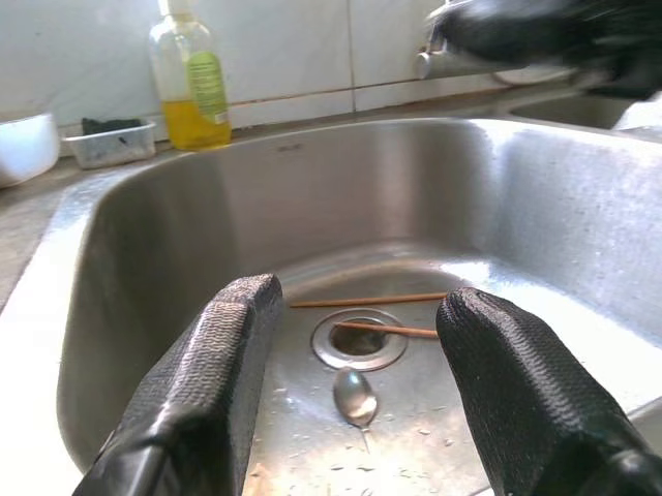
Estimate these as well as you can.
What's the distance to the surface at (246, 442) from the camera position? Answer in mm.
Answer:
71mm
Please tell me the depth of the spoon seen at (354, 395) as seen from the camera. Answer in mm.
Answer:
377mm
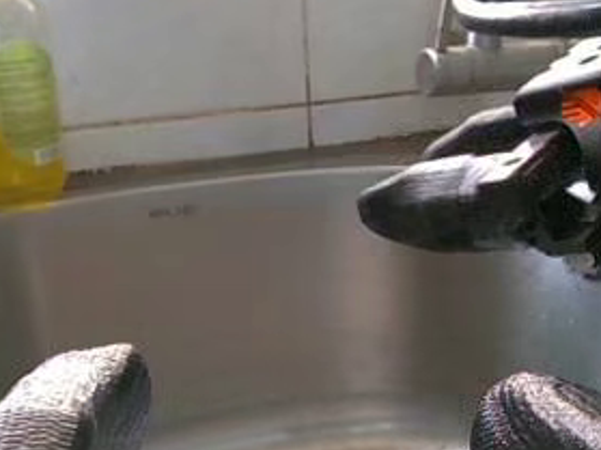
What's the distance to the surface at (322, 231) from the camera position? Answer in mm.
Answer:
565mm
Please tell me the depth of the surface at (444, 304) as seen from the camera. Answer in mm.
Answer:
557mm
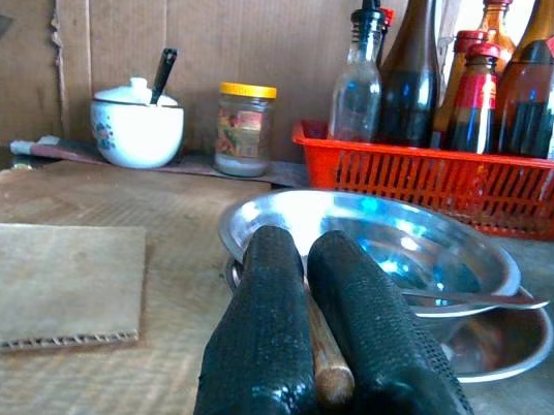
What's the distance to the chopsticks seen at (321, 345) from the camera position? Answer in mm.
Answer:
66mm
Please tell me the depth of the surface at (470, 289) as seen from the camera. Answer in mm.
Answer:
217mm
